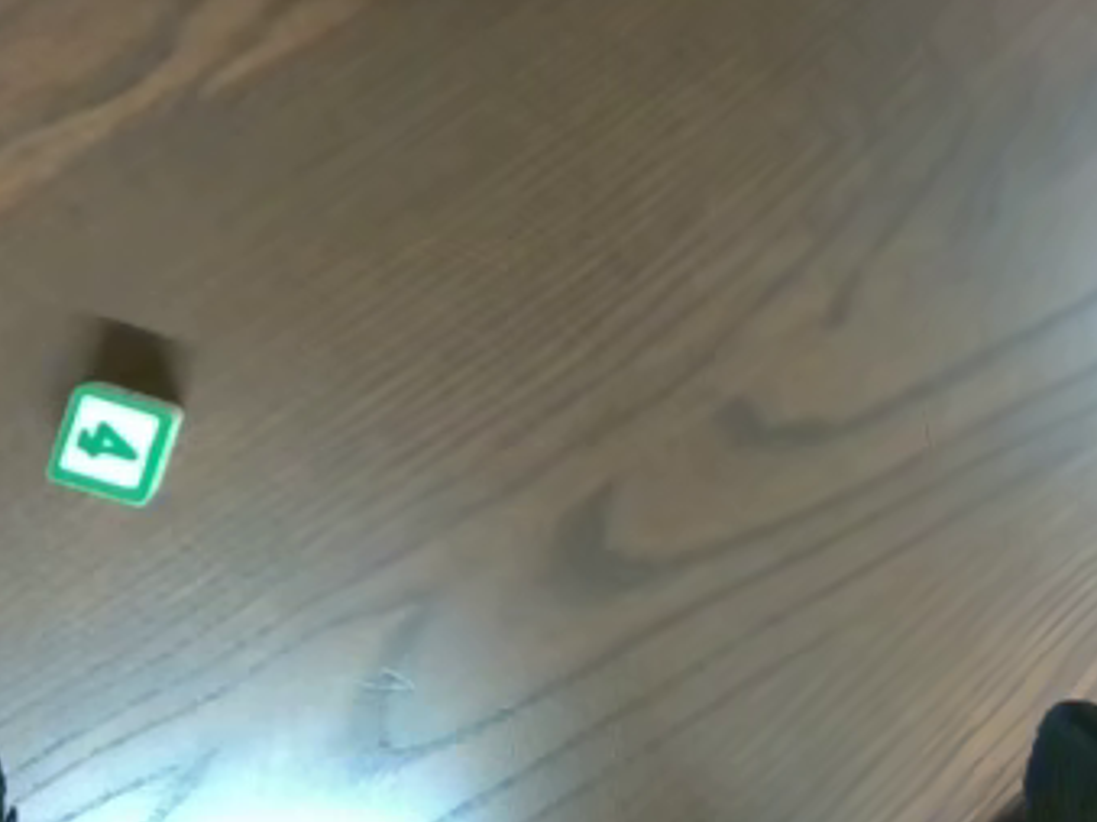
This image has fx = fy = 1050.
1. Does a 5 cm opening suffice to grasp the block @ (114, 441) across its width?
yes
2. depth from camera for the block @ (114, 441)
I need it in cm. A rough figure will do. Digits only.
31
